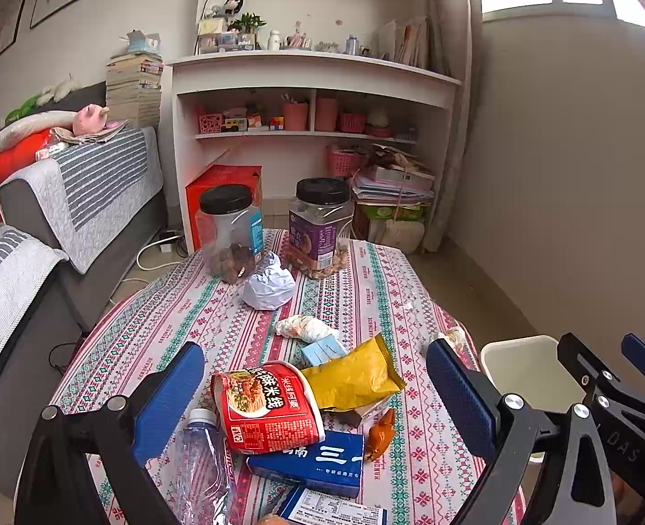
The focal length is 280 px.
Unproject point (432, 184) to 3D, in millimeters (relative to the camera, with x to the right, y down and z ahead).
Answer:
(440, -313, 1022)

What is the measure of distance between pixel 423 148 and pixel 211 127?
90.7 centimetres

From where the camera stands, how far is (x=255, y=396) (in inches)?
8.99

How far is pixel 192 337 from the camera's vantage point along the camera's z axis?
0.37 m

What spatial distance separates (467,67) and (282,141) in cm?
87.3

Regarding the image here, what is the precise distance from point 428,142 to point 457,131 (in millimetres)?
189

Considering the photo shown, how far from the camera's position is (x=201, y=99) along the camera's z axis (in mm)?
935

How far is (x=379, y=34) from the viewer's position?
0.96 meters

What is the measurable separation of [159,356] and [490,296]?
3.299ft

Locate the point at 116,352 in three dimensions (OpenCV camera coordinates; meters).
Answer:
(-0.310, 0.134, 0.320)

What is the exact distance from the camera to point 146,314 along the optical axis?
0.40 m

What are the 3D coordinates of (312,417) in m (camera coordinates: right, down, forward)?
(-0.008, 0.137, 0.220)

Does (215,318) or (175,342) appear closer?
(175,342)

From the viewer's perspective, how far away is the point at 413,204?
1.02 m

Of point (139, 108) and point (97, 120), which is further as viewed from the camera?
point (139, 108)

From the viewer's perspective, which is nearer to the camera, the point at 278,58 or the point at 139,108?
the point at 278,58

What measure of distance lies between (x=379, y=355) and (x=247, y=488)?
210 mm

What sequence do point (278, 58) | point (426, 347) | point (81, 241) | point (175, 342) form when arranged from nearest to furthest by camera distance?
1. point (175, 342)
2. point (426, 347)
3. point (81, 241)
4. point (278, 58)

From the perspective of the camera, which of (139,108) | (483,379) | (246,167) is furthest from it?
(246,167)

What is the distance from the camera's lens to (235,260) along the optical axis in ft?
1.58

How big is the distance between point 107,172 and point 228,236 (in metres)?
0.60

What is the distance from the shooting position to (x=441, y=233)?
1075 millimetres

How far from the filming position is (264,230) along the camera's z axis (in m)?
0.64
